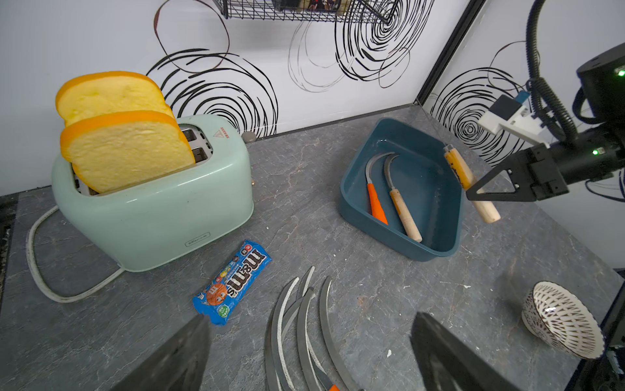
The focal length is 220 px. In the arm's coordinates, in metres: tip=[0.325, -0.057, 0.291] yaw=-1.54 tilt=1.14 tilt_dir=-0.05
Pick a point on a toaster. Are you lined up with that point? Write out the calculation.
Toaster: pixel (148, 222)
Spot straight below the gripper: (275, 362)
Error right in the picture ≈ -0.176 m
Error up in the picture ≈ 0.127 m
Picture right, in the arm's axes = (cos(yaw), sin(yaw)) = (cos(-1.54), sin(-1.54)) = (0.031, -1.000)
Picture up, in the arm's axes = (-sin(yaw), cos(yaw)) = (1.000, 0.031)
Move = error right × picture right + error up × picture up = -0.176 × (0.031, -1.000) + 0.127 × (1.000, 0.031) = (0.122, 0.180) m
Target = tip + move = (0.325, -0.057) + (0.122, 0.180) = (0.447, 0.123) m
Distance to move = √(0.122² + 0.180²) = 0.217 m
Lined up (within 0.02 m)? 0.217 ≥ 0.02, so no
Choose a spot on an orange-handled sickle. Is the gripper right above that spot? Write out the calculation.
Orange-handled sickle: pixel (376, 207)
Spot straight below the gripper: (275, 362)
Error right in the picture ≈ 0.198 m
Error up in the picture ≈ 0.267 m
Picture right, in the arm's axes = (cos(yaw), sin(yaw)) = (cos(-1.54), sin(-1.54)) = (0.031, -1.000)
Picture up, in the arm's axes = (-sin(yaw), cos(yaw)) = (1.000, 0.031)
Move = error right × picture right + error up × picture up = 0.198 × (0.031, -1.000) + 0.267 × (1.000, 0.031) = (0.273, -0.190) m
Target = tip + move = (0.325, -0.057) + (0.273, -0.190) = (0.598, -0.247) m
Distance to move = √(0.273² + (-0.190)²) = 0.333 m
Lined up (within 0.02 m)? 0.333 ≥ 0.02, so no
